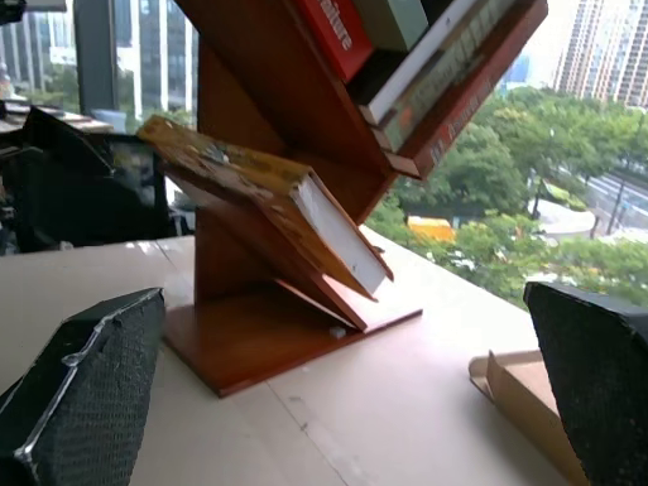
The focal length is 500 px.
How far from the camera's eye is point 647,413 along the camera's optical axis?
0.226 feet

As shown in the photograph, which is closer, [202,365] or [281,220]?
[281,220]

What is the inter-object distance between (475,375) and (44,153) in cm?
42.7

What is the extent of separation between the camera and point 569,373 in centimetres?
8.8

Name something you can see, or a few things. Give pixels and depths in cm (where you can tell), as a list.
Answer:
- book (268, 201): 33.5 cm
- wooden bookshelf (282, 264)

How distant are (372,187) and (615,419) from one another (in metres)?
0.423

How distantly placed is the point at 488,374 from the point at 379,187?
0.201 metres

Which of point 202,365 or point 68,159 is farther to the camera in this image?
point 202,365

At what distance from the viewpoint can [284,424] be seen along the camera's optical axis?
0.416 meters

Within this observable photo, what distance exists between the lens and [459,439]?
416 millimetres

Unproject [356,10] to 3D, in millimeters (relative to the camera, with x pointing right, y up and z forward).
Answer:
(24, 169, 363)

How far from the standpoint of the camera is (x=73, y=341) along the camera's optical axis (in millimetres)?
71

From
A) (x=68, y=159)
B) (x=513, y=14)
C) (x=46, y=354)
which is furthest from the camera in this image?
(x=513, y=14)

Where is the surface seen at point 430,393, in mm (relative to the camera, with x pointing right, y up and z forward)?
(100, -143, 477)

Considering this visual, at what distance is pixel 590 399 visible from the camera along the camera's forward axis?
3.19 inches

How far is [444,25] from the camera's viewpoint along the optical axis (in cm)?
39.6

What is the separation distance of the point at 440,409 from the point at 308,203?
25.5cm

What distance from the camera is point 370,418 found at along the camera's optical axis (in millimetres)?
433
